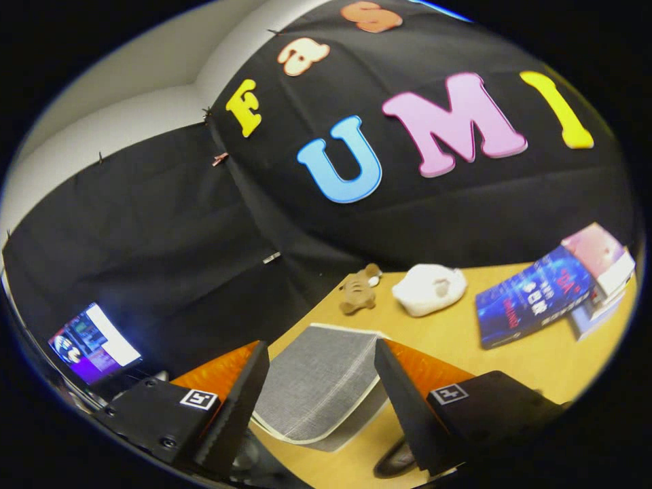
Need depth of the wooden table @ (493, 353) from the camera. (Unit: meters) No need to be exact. 0.30
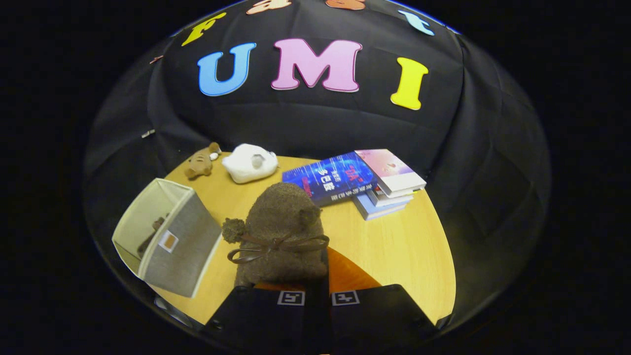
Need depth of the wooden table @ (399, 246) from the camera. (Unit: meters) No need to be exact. 0.34
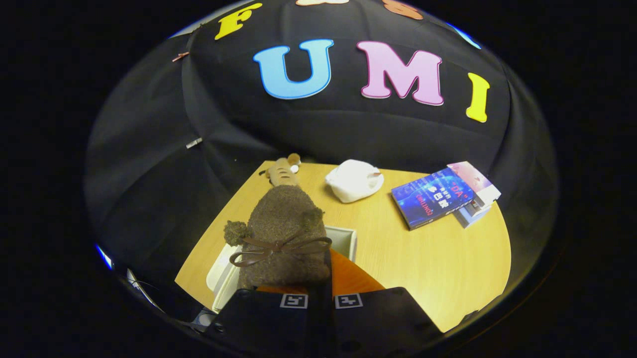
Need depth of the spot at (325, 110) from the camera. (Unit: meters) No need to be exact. 0.59
